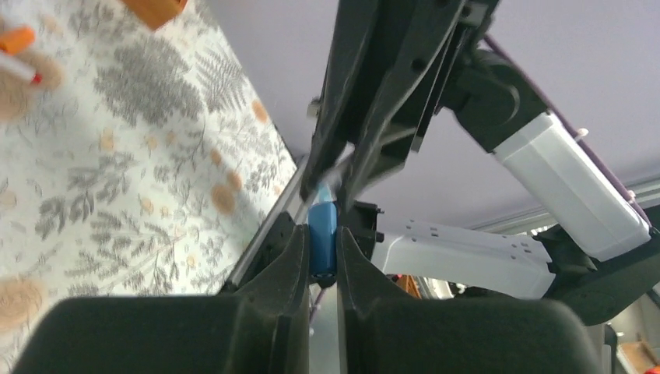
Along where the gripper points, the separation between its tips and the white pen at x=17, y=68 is 13.3 cm.
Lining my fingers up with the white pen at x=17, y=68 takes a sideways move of 21.9 cm left.
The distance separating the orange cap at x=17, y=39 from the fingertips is 27.7 cm.
